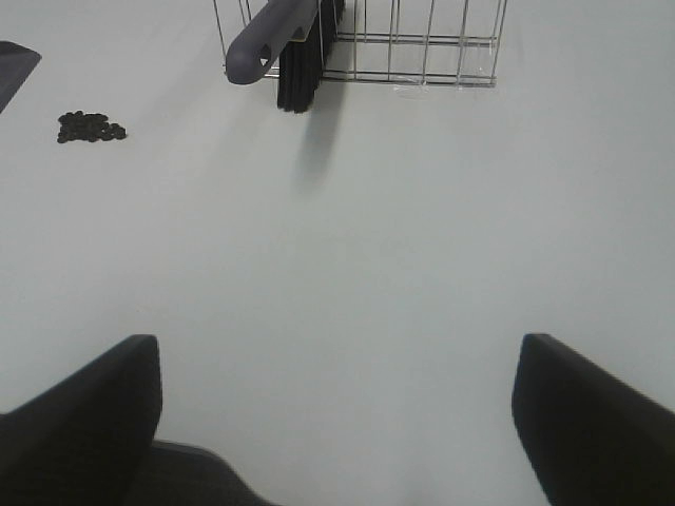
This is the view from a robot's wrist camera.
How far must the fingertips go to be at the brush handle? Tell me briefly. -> The gap from the gripper tips to the brush handle is around 38.1 cm.
